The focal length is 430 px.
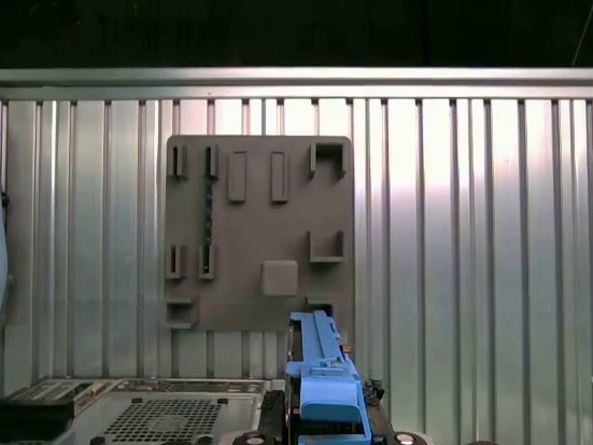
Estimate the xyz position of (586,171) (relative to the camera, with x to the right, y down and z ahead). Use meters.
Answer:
(0.333, -0.058, 0.488)

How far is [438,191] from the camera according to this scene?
1.594ft

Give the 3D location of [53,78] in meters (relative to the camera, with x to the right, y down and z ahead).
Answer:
(-0.280, -0.166, 0.487)

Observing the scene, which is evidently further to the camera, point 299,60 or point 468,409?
point 299,60

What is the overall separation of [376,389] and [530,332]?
0.40m

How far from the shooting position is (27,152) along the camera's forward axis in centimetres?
48.4

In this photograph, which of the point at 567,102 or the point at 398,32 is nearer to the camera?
the point at 567,102

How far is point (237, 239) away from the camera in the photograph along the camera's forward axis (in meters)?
0.47

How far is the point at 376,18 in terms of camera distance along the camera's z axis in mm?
1324

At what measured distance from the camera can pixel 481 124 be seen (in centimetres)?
49.0

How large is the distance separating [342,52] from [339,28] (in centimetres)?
7.5

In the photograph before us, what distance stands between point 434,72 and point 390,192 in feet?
0.48

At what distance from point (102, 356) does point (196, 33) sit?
1117mm

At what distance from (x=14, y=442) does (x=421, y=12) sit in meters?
1.43

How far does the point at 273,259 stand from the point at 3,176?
1.064 feet

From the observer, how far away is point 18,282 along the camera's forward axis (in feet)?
1.56

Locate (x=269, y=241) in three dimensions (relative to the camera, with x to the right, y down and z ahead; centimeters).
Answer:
(-3.0, 2.2, 47.2)

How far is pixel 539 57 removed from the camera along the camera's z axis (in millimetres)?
1343

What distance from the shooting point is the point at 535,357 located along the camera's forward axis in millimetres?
477

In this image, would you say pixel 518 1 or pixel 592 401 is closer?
pixel 592 401

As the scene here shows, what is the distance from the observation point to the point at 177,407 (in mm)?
384
